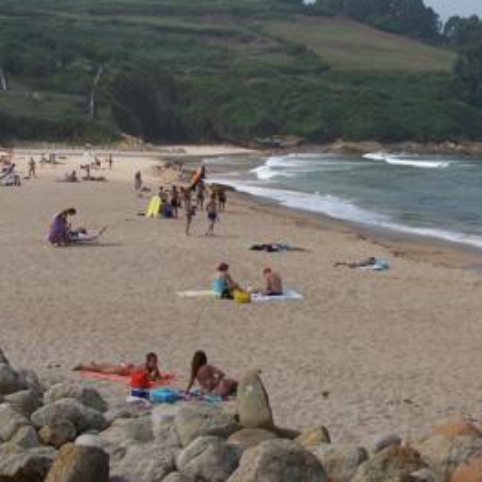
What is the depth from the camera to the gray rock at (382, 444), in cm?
800.8
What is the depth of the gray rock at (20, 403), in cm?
833.6
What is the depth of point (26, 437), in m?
7.410
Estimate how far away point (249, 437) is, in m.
7.754
